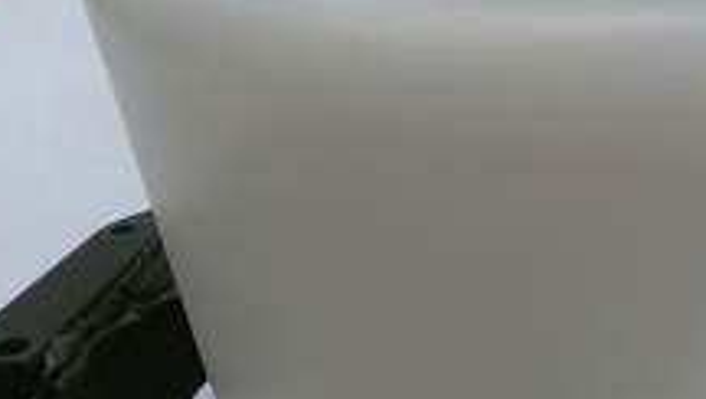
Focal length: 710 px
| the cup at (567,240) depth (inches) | 2 |
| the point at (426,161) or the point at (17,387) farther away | point at (17,387) |
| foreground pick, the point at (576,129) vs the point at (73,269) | point at (576,129) |
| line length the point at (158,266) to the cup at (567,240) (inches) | 2 |
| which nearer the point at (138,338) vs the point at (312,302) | point at (312,302) |
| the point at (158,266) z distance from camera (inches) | 3 |
